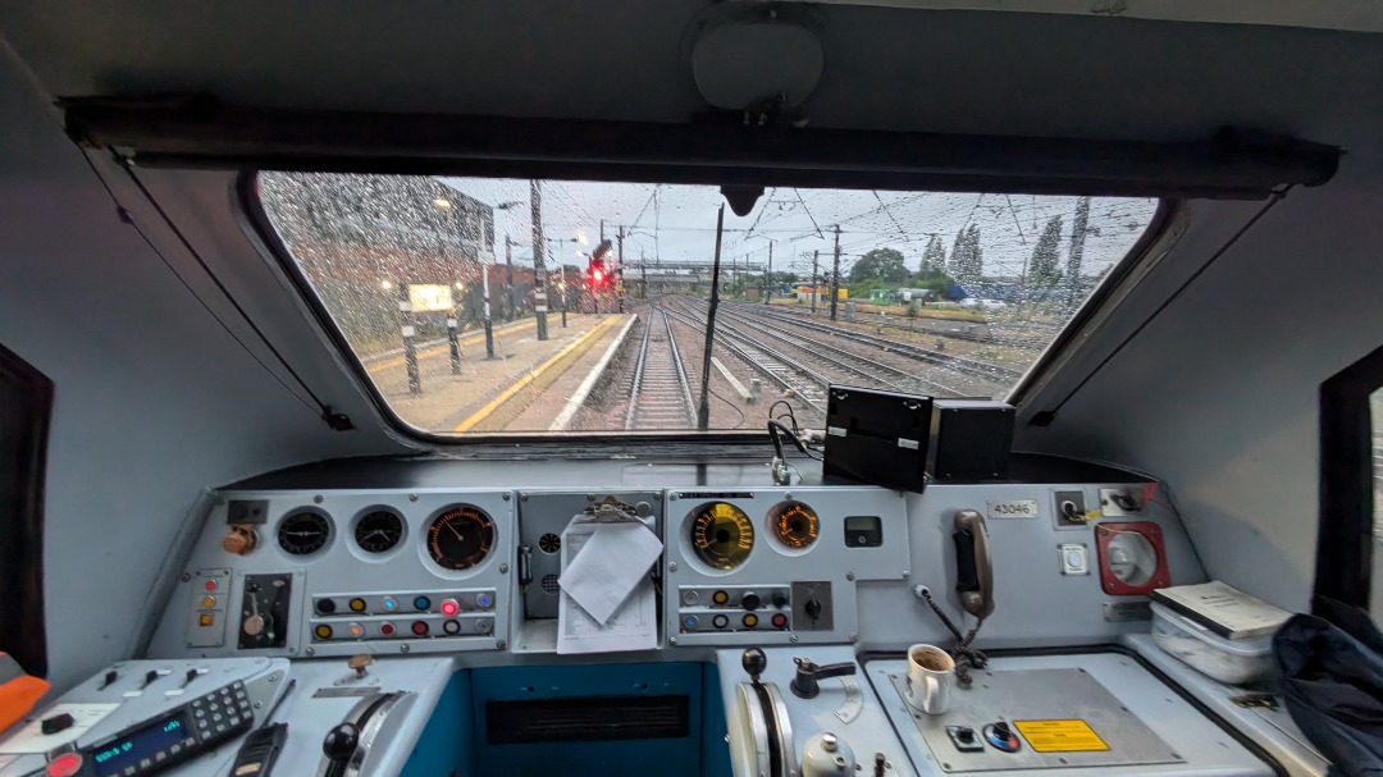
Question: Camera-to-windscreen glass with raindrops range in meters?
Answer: It's roughly 1.226 m from the lens.

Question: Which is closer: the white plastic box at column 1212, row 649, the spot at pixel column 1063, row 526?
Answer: It's the white plastic box at column 1212, row 649.

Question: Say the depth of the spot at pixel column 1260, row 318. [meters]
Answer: The spot at pixel column 1260, row 318 sits about 1.052 m away.

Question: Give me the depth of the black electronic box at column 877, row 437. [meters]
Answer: Somewhere near 1.161 m.

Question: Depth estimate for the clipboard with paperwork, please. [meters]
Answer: 1.096 m, roughly.

